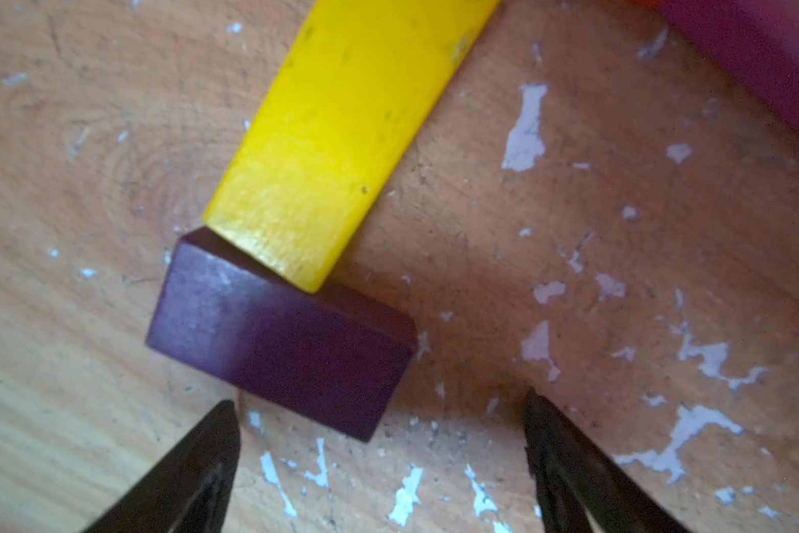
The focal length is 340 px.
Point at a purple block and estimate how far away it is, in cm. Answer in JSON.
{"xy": [282, 346], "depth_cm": 8.2}
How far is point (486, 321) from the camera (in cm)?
9.5
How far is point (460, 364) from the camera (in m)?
0.097
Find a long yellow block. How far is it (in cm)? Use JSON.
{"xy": [369, 82], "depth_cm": 7.0}
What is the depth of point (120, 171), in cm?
8.9
